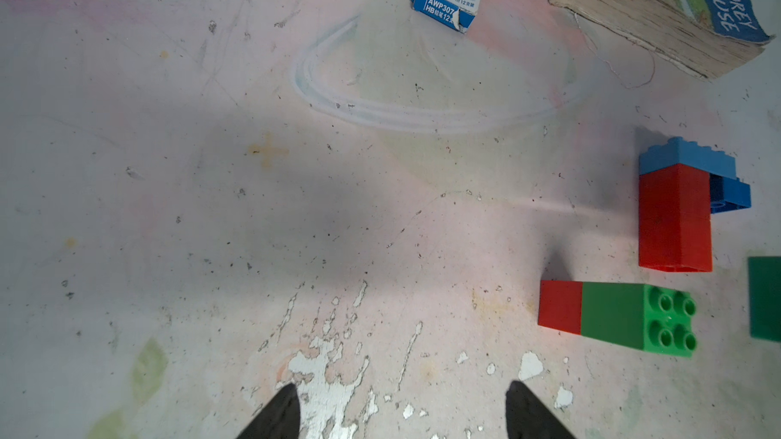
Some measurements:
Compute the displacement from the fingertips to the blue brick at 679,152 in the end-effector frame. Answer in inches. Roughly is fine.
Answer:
right: 9 in, up: 1 in, forward: 7 in
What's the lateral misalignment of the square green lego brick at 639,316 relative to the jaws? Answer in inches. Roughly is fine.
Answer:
right: 5 in
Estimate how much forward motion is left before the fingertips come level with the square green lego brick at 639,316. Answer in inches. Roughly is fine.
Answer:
approx. 2 in
